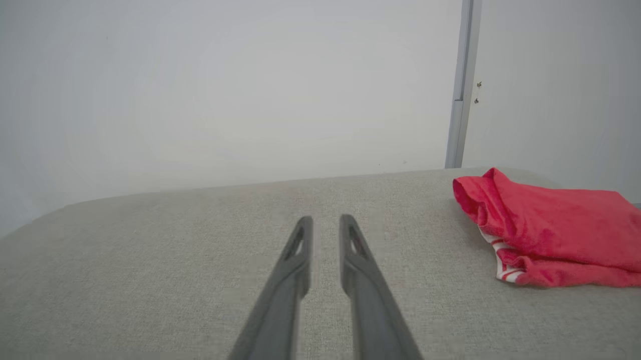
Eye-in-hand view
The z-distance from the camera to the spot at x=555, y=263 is 0.216 m.
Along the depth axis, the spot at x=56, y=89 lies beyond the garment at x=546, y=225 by 0.374 m.
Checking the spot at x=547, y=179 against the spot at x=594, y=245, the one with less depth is the spot at x=594, y=245.
